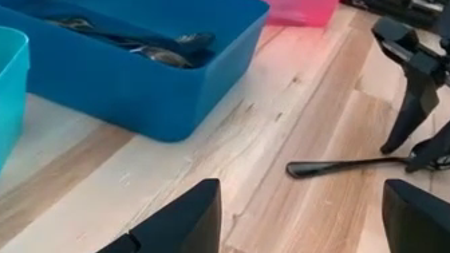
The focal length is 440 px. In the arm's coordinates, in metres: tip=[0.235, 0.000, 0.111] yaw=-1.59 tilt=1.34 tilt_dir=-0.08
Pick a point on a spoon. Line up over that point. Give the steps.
Spoon: at (351, 165)
Spot straight below the gripper: below the picture
Error right in the picture ≈ 0.089 m
Error up in the picture ≈ 0.186 m
Picture right, in the arm's axes = (cos(yaw), sin(yaw)) = (cos(-1.59), sin(-1.59)) = (-0.019, -1.000)
Picture up, in the arm's axes = (-sin(yaw), cos(yaw)) = (1.000, -0.019)
Move = error right × picture right + error up × picture up = 0.089 × (-0.019, -1.000) + 0.186 × (1.000, -0.019) = (0.184, -0.093) m
New position = tip + move = (0.235, 0.000) + (0.184, -0.093) = (0.419, -0.093) m
Length of the move = √(0.184² + (-0.093)²) = 0.206 m
Lined up already (within 0.02 m)? 0.206 ≥ 0.02, so no
